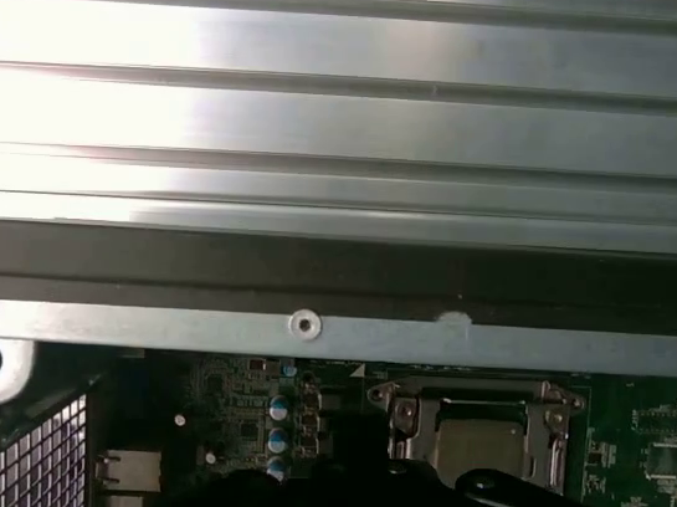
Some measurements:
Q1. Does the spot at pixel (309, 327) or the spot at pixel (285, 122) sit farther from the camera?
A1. The spot at pixel (285, 122).

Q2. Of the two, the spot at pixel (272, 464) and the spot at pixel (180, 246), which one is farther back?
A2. The spot at pixel (272, 464).

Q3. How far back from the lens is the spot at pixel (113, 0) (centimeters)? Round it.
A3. About 24 cm.

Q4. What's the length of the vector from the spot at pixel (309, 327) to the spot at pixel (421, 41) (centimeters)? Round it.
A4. About 21 cm.

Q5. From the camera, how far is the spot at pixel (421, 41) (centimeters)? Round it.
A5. About 25 cm.

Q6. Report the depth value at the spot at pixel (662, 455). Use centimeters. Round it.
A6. About 24 cm.

